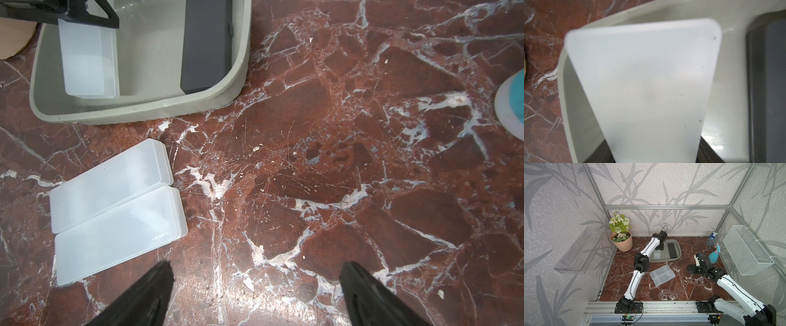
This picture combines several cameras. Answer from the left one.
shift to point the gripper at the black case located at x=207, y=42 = Left by 2.9 in, then up by 4.6 in.
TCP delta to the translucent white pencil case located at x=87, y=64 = Left by 9.8 in, then up by 3.5 in, then forward by 9.3 in.
